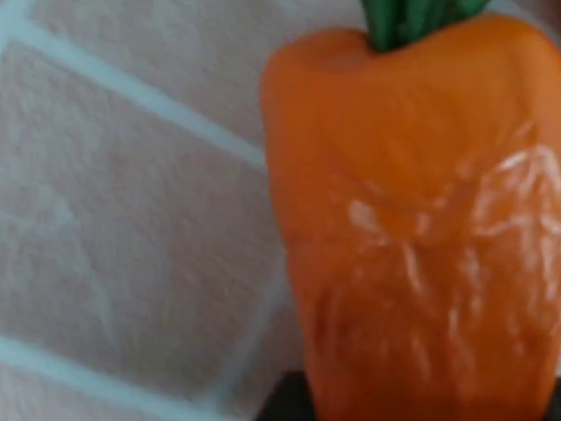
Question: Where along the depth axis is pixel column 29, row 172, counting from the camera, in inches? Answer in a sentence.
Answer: Pixel column 29, row 172 has a depth from the camera of 5.1 inches.

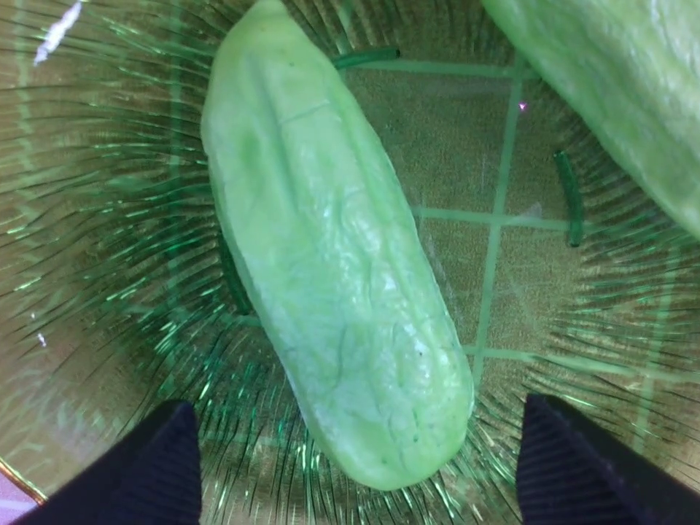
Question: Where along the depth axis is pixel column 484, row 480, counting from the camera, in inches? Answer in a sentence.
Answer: Pixel column 484, row 480 has a depth from the camera of 8.1 inches.

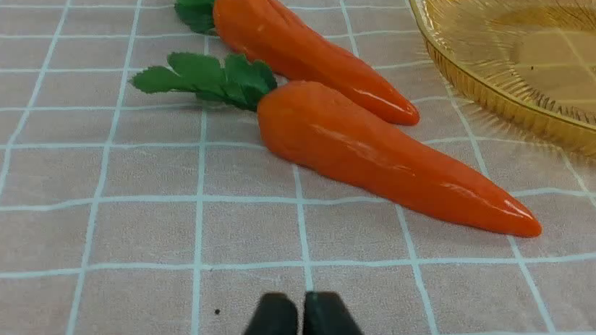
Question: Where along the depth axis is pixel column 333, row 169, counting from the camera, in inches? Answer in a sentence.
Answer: Pixel column 333, row 169 has a depth from the camera of 12.8 inches.

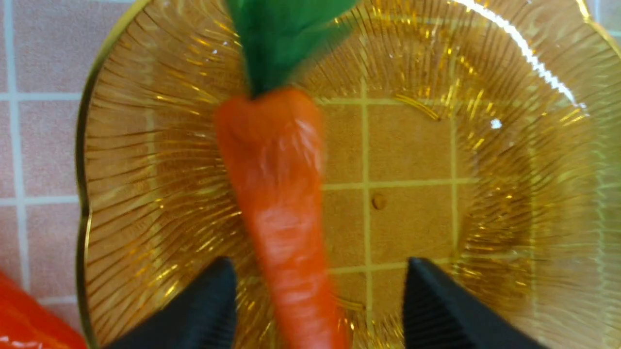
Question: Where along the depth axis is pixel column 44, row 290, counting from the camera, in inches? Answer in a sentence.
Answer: Pixel column 44, row 290 has a depth from the camera of 6.9 inches.

